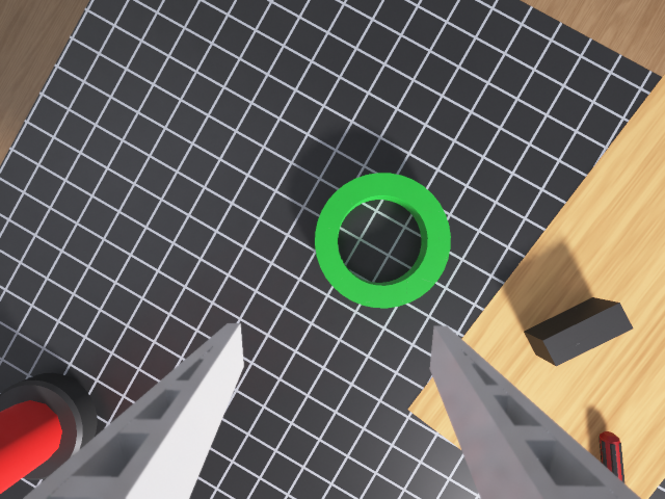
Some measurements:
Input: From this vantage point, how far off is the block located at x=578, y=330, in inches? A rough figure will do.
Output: Close to 11 inches.
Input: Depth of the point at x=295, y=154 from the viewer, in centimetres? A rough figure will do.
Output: Close to 31 centimetres.
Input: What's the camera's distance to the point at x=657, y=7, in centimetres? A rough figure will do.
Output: That's 111 centimetres.
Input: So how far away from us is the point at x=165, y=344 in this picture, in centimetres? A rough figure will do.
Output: That's 31 centimetres.
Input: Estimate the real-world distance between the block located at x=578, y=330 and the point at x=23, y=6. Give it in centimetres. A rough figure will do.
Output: Around 184 centimetres.
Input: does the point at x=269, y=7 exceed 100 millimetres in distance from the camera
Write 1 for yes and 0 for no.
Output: 1
